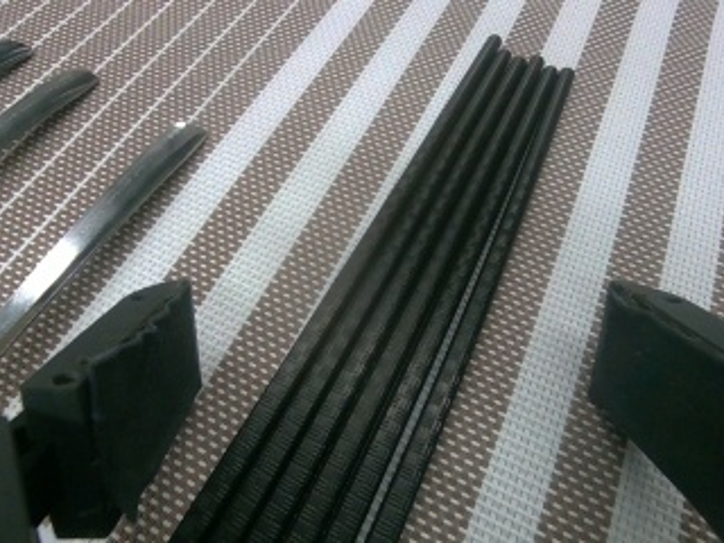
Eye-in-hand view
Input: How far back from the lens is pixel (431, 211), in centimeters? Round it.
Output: I'd estimate 12 cm.
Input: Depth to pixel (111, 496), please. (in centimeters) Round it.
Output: Somewhere near 6 cm.
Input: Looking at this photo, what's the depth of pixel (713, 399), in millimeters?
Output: About 65 mm.
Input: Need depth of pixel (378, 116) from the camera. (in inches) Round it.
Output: About 5 in from the camera.
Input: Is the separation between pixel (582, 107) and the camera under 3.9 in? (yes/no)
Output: No
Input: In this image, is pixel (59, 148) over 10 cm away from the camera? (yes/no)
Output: Yes
